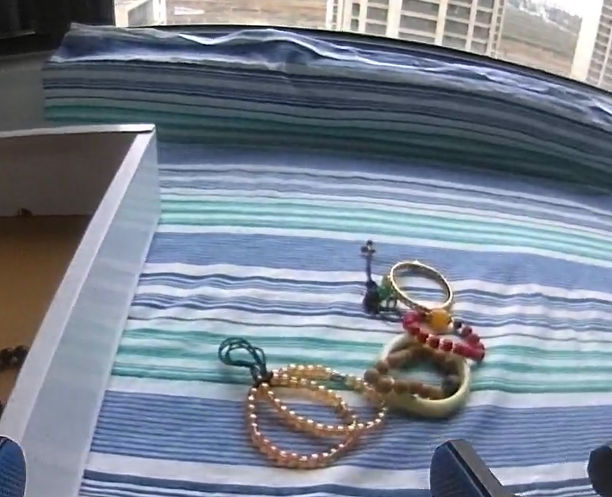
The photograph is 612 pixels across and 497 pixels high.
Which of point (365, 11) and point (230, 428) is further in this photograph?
point (365, 11)

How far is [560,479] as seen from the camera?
296mm

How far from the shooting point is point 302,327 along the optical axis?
0.391 meters

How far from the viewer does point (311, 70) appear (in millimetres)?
619

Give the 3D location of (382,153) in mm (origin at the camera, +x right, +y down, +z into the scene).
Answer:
(109, -134, 672)

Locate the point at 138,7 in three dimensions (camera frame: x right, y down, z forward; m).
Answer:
(-0.257, -0.405, 0.702)

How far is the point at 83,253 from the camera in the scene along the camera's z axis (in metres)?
0.286

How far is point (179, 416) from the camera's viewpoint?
1.014 feet

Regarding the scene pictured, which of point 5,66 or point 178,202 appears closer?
point 178,202

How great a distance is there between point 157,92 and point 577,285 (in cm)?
57.0

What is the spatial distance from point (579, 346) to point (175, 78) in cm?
57.0

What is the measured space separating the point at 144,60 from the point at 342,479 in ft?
1.842

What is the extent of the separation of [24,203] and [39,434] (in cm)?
35.1

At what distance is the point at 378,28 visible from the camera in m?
0.757

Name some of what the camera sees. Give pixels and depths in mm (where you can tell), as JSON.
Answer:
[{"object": "cushion ridge", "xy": [388, 113], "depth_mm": 647}, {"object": "white box", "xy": [103, 287], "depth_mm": 311}, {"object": "amber bead strand", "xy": [301, 422]}]

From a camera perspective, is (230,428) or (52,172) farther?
(52,172)

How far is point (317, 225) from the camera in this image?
0.513m

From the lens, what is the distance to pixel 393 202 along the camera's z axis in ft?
1.871
